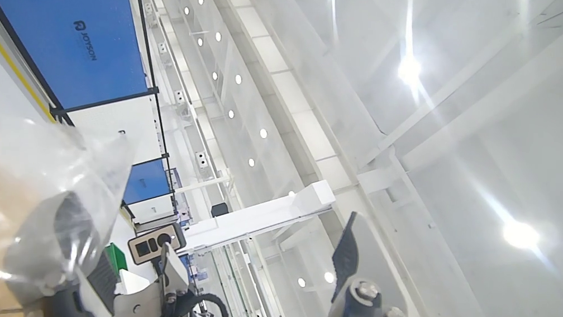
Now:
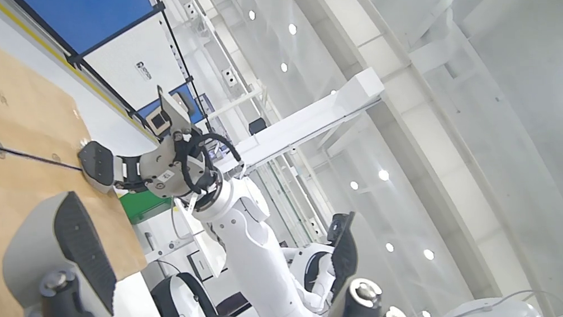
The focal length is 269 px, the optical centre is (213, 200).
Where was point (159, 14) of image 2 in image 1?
[151, 95]
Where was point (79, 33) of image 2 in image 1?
[71, 91]
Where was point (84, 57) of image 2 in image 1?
[68, 112]
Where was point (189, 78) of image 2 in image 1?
[165, 155]
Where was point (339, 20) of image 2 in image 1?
[303, 136]
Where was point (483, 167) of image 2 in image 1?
[418, 285]
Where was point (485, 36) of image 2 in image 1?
[424, 171]
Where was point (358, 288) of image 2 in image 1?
on the gripper
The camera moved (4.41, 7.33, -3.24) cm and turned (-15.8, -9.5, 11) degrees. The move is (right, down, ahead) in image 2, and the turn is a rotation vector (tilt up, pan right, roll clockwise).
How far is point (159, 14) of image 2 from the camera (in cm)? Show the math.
In image 1: (151, 95)
Lens distortion: small
Corrected for the turn = (151, 95) rotated by (15.8, 9.5, -11) degrees = (162, 15)
Shift in x = 162 - 159 = 3 px, too small to triangulate
Estimated depth ~ 271.5 cm
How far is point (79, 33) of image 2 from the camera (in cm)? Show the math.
In image 1: (71, 91)
Lens distortion: too large to triangulate
Estimated depth ~ 253.8 cm
